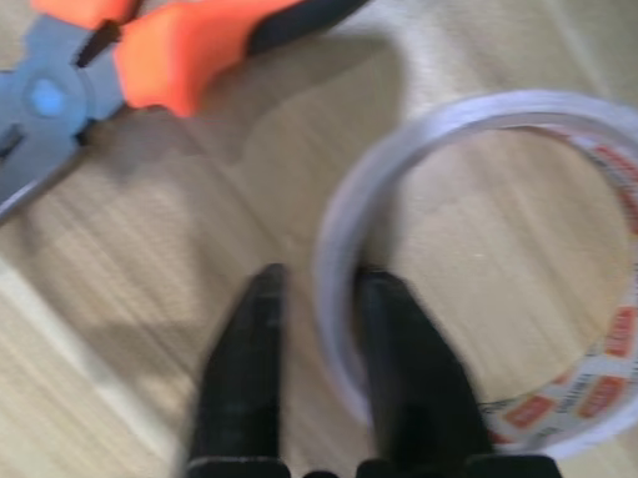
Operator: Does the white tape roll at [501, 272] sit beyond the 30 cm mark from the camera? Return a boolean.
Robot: False
